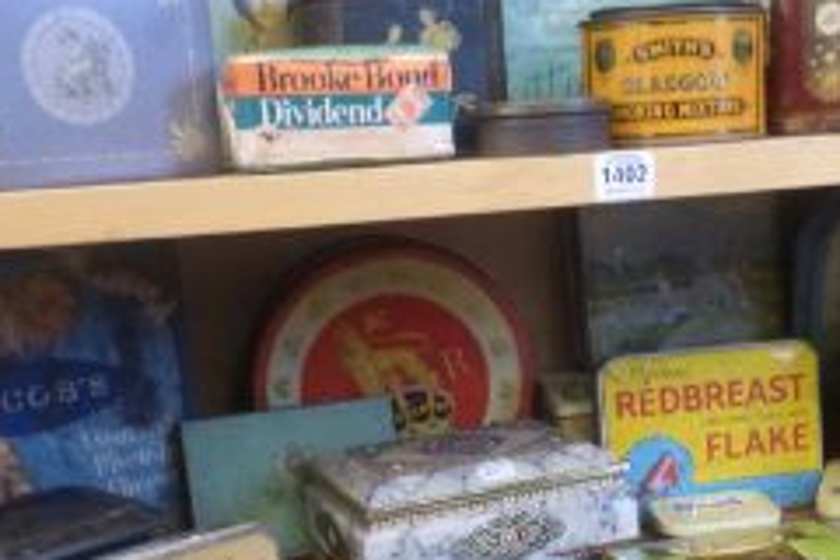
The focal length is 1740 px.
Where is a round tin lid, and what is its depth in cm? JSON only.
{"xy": [397, 337], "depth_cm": 99.4}
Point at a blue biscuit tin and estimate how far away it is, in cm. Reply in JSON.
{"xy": [54, 61], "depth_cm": 76.6}
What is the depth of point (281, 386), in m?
0.980
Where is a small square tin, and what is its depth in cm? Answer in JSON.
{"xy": [463, 505], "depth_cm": 89.2}
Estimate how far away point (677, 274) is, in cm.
102.8
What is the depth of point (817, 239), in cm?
103.7
